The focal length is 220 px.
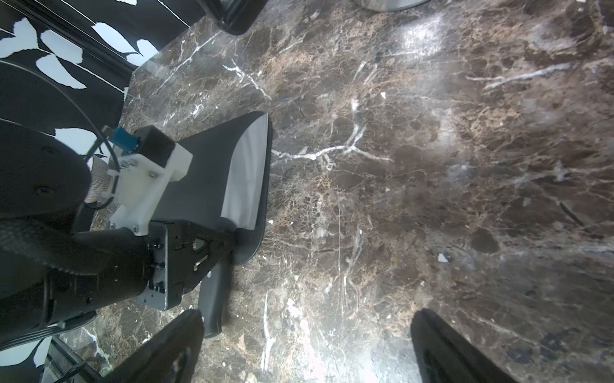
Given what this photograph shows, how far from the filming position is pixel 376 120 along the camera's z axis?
22.0cm

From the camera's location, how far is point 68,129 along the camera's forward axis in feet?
1.930

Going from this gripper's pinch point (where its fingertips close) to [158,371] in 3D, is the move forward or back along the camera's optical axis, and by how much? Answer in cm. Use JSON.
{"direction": "back", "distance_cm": 2.7}

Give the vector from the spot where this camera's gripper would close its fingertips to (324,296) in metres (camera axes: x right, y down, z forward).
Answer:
(0.019, 0.040, 0.112)

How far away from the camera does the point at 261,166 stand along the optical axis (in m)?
0.281

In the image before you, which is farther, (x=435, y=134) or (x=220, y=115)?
(x=220, y=115)

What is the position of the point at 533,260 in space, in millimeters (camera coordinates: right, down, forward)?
(152, 40, 142)

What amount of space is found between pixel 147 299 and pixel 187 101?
1.272 feet

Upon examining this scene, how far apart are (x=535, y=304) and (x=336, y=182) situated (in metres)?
0.165

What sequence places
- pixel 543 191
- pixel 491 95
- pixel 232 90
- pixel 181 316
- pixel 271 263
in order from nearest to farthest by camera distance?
pixel 181 316 < pixel 543 191 < pixel 491 95 < pixel 271 263 < pixel 232 90

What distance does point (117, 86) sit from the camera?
2.274ft

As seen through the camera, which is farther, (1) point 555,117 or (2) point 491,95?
(2) point 491,95

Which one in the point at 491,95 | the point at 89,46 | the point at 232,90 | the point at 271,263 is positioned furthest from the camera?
the point at 89,46

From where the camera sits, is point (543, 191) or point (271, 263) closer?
point (543, 191)

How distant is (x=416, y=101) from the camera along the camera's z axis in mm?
204

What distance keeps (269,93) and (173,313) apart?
12.97 inches

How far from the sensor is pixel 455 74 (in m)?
0.191

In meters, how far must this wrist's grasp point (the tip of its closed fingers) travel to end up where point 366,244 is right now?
0.118

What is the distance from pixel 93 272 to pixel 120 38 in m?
0.771

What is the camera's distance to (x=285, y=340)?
0.219 m

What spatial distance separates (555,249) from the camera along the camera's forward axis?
0.453 ft

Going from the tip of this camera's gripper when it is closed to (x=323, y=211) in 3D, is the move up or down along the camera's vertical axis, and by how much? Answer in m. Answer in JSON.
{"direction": "up", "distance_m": 0.034}

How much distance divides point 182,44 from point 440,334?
0.674 meters

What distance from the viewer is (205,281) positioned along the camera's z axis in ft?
0.872

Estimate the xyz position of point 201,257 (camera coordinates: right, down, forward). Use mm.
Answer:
(-106, 61, 223)

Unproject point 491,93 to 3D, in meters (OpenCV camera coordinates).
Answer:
(0.153, -0.077, 0.174)

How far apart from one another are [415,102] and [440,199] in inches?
3.53
